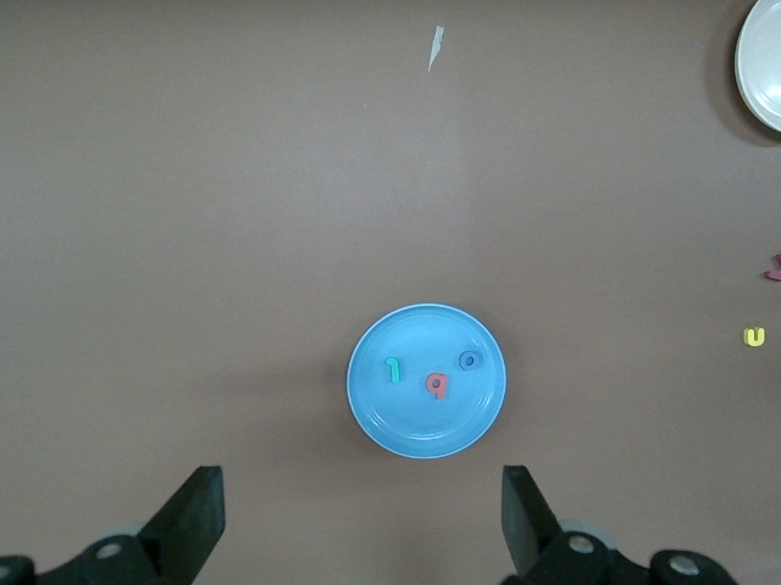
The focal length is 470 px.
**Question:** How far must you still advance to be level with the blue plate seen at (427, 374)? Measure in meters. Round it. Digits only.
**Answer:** 0.44

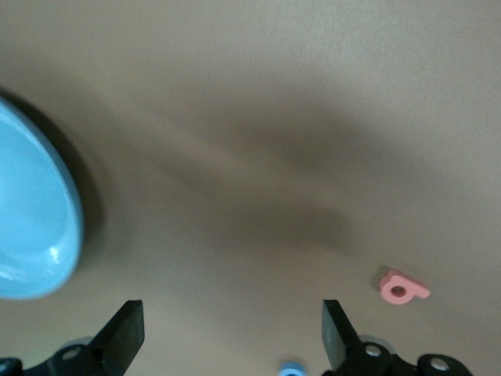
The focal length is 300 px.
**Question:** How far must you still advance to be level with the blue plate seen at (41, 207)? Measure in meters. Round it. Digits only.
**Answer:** 0.10

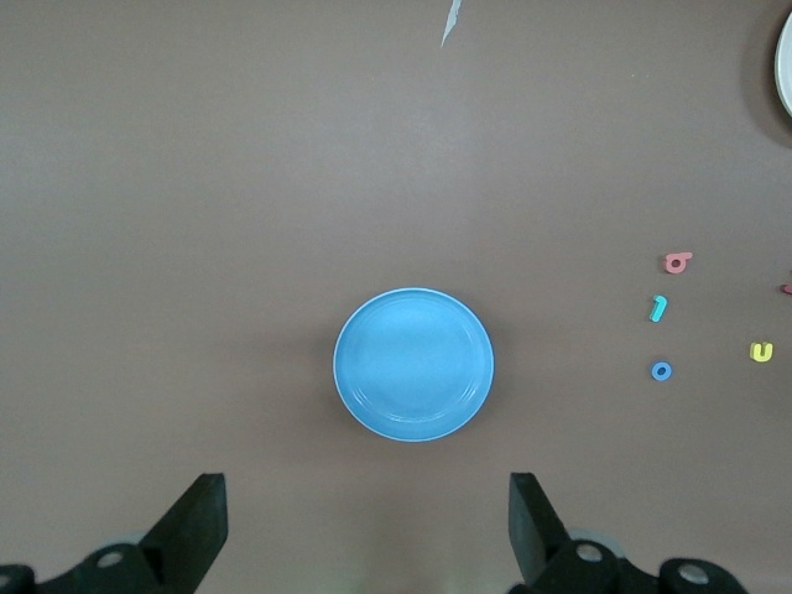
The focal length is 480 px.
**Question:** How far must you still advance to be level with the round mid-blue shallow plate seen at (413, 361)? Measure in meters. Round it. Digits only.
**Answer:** 0.44

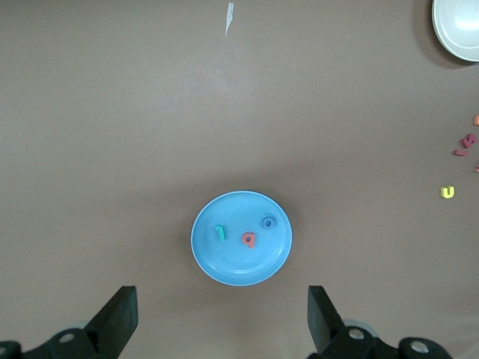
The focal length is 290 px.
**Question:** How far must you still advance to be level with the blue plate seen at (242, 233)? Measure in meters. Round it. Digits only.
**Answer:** 0.42

